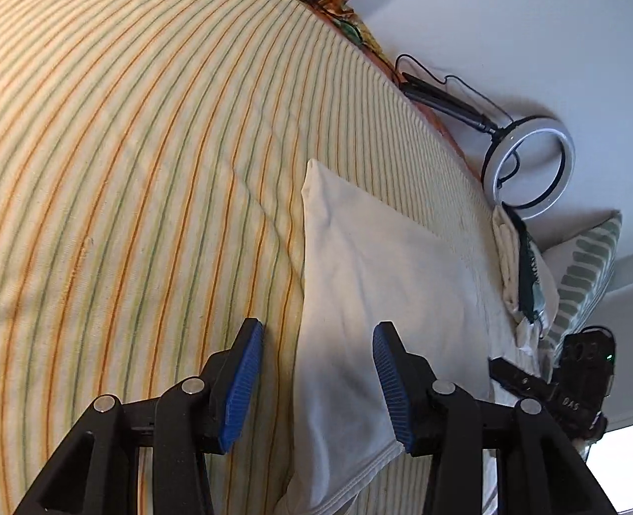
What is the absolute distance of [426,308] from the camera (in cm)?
19.6

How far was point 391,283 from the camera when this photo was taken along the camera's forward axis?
0.180 metres

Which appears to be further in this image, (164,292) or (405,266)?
(405,266)

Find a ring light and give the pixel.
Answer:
(533, 160)

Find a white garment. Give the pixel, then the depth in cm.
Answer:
[379, 285], 17.3 cm

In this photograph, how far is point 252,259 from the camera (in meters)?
0.128

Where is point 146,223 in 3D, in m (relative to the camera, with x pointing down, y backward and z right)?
(-0.012, -0.100, -0.062)

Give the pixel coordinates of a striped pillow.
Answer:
(583, 275)

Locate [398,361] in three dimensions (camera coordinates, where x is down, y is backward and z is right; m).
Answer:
(0.033, -0.091, 0.026)

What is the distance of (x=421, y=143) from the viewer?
0.330m

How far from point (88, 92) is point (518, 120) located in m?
0.602

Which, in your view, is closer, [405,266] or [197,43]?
[197,43]

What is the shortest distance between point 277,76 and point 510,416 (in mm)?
216

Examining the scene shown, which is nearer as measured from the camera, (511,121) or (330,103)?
(330,103)

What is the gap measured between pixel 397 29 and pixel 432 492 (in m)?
0.487

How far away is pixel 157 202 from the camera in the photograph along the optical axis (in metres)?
0.105

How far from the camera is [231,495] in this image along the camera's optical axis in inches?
3.45

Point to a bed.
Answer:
(66, 175)

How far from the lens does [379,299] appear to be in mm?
168

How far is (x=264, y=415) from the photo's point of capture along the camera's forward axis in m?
0.110

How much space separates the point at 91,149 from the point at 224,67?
96 millimetres
